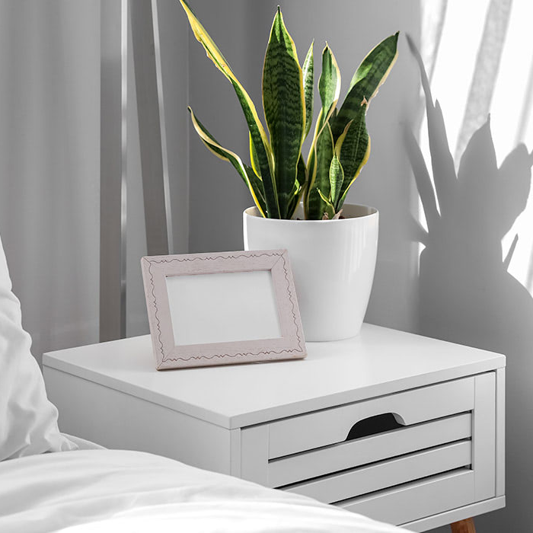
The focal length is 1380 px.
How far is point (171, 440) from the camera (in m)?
1.580
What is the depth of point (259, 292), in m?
1.726
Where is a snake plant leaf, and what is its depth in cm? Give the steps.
Pixel: (284, 107)
Edge pixels: (278, 7), (282, 215)
Span in pixels = √((282 − 278)² + (215 − 7)²) = 208 px
True span ≈ 26.8 cm
Depth = focal length × true span / span in pixels = 1380 × 26.8 / 208 = 177.8 cm
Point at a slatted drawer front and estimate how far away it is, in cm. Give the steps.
Pixel: (387, 452)
Edge pixels: (240, 466), (494, 441)
Span in pixels = √((494 − 240)² + (466 − 441)²) = 255 px
True span ≈ 30.0 cm
Depth = focal length × true span / span in pixels = 1380 × 30.0 / 255 = 162.4 cm
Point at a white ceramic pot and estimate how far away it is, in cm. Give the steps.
Pixel: (323, 266)
Edge pixels: (255, 208), (362, 320)
Span in pixels = √((362 − 255)² + (320 − 208)²) = 155 px
True span ≈ 19.7 cm
Depth = focal length × true span / span in pixels = 1380 × 19.7 / 155 = 175.4 cm
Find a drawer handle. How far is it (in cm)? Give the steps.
Pixel: (375, 426)
Edge pixels: (346, 436), (401, 418)
Span in pixels = √((401 − 346)² + (436 − 418)²) = 58 px
True span ≈ 8.0 cm
Depth = focal length × true span / span in pixels = 1380 × 8.0 / 58 = 190.3 cm
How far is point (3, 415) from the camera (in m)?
1.328
